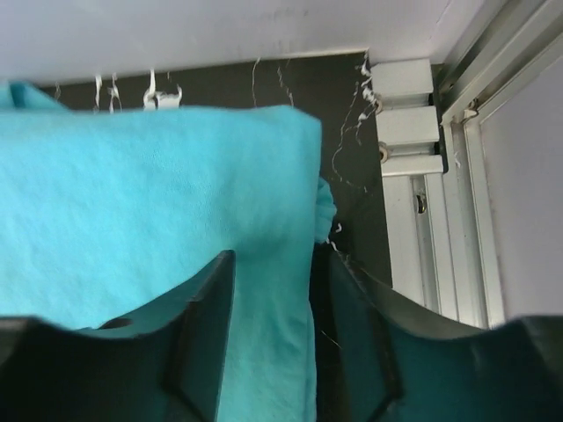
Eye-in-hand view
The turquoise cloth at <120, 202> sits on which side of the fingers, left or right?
left
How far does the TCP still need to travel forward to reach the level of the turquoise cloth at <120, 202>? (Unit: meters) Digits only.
0.023
